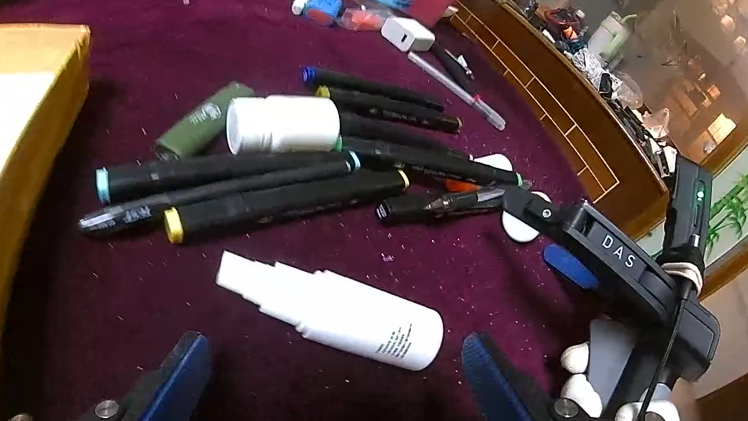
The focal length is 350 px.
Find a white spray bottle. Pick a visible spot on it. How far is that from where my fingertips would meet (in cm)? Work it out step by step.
Where the fingertips would meet: at (336, 331), depth: about 13.1 cm
White spray bottle: at (331, 315), depth: about 14.6 cm
Ahead = object depth - fingertip depth = 14.6 - 13.1 = 1.5 cm
Right of the fingertips: about -0.2 cm
Down from the fingertips: about -0.3 cm
Straight-line distance = sqrt(ahead^2 + right^2 + down^2) = sqrt(1.5^2 + (-0.2)^2 + (-0.3)^2) = 1.5 cm
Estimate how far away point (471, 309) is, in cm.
20.4
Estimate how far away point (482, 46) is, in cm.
102.6
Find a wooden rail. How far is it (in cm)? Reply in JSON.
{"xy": [570, 103], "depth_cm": 80.8}
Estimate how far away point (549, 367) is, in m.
0.209
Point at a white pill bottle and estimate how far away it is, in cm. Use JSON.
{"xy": [285, 126], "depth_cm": 17.8}
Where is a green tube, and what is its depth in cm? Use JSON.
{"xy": [198, 126], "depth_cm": 17.3}
